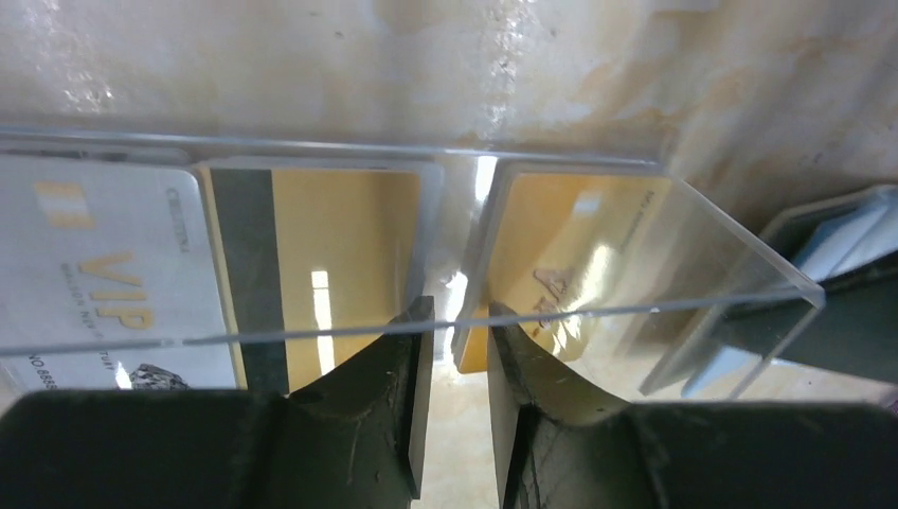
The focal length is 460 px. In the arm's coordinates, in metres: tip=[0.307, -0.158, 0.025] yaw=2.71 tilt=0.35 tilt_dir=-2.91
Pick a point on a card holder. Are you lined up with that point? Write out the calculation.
Card holder: at (842, 239)
Going straight down, the gripper lands at: (448, 294)
Error right in the image ~ 0.153 m
Error up in the image ~ 0.004 m
Image right, in the arm's axes = (cos(yaw), sin(yaw)) = (cos(2.71), sin(2.71)) = (-0.908, 0.418)
Image up, in the arm's axes = (-sin(yaw), cos(yaw)) = (-0.418, -0.908)
Move = error right * image right + error up * image up = 0.153 * (-0.908, 0.418) + 0.004 * (-0.418, -0.908) = (-0.141, 0.060) m
Goal = tip + move = (0.307, -0.158) + (-0.141, 0.060) = (0.166, -0.098) m
Distance to move = sqrt((-0.141)**2 + 0.060**2) = 0.153 m
Lined up (within 0.02 m)? 0.153 >= 0.02, so no
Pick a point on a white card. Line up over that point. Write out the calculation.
White card: at (94, 266)
Going straight down, the gripper lands at: (448, 294)
Error right in the image ~ -0.094 m
Error up in the image ~ 0.033 m
Image right, in the arm's axes = (cos(yaw), sin(yaw)) = (cos(2.71), sin(2.71)) = (-0.908, 0.418)
Image up, in the arm's axes = (-sin(yaw), cos(yaw)) = (-0.418, -0.908)
Move = error right * image right + error up * image up = -0.094 * (-0.908, 0.418) + 0.033 * (-0.418, -0.908) = (0.072, -0.069) m
Goal = tip + move = (0.307, -0.158) + (0.072, -0.069) = (0.379, -0.227) m
Distance to move = sqrt(0.072**2 + (-0.069)**2) = 0.100 m
Lined up already (within 0.02 m)? 0.100 >= 0.02, so no
